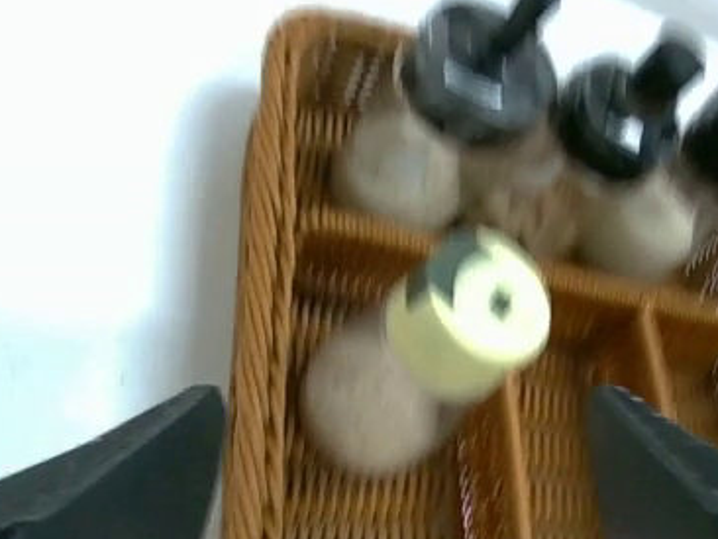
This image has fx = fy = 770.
closer to camera: point (208, 355) or point (585, 238)? Reply in plain English. Answer: Point (208, 355) is in front.
If I'm looking through this camera, how far away is point (328, 461)? Reply in plain English. Answer: 31.1 cm from the camera.
Find any dark-capped bottles and give the pixel. Answer: (609, 122)
Where in the image can you see a yellow-capped bottle? Answer: (467, 308)
